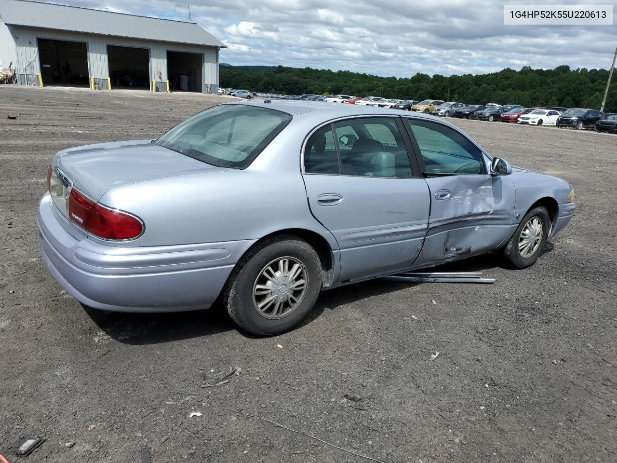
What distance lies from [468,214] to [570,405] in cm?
192

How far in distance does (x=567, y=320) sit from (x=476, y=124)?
31.5 m

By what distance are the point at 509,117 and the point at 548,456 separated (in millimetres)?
42861

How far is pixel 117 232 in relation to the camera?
2.89 m

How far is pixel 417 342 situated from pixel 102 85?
4173 centimetres

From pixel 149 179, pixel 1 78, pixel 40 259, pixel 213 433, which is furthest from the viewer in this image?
pixel 1 78

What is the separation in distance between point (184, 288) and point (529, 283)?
3.50m

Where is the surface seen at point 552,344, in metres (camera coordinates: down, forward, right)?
(0.85, 3.77, 1.84)

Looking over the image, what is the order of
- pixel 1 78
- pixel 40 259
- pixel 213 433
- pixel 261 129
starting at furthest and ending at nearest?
pixel 1 78
pixel 40 259
pixel 261 129
pixel 213 433

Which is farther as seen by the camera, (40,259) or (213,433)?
(40,259)

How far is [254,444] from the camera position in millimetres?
2533

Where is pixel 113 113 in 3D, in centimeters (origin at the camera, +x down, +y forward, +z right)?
(-438, 1852, -721)

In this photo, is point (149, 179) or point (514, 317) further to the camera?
point (514, 317)

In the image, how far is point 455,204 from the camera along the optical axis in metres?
4.39

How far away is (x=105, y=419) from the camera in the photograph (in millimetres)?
2625

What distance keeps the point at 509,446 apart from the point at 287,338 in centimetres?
159

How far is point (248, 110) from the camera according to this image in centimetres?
418

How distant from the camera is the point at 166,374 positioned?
3.04 metres

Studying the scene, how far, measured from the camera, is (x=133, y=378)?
2.98m

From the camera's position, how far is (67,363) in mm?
3070

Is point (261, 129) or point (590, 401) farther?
point (261, 129)

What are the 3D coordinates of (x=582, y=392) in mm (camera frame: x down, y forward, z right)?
(1028, 3191, 1747)

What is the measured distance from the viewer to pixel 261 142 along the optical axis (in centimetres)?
354
